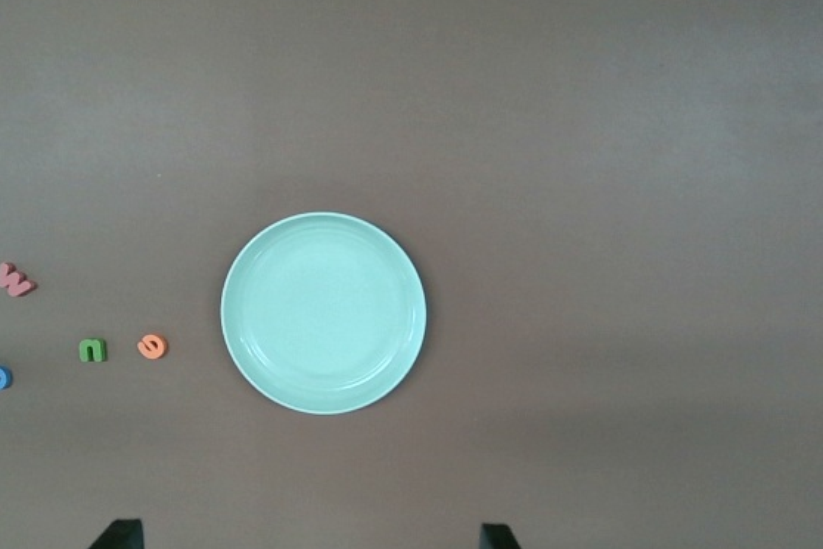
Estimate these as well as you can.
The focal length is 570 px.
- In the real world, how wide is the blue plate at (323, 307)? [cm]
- 19.9 cm.
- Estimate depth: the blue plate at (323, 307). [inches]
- 22.5 in.
